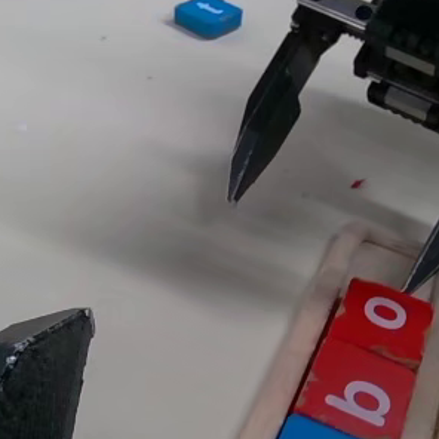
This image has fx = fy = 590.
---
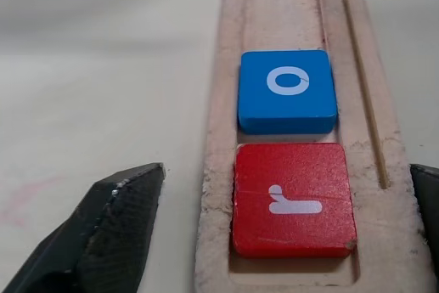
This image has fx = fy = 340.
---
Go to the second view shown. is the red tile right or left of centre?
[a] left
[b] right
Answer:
[b]
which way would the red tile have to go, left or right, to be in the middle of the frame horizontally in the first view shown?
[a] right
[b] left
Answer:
[b]
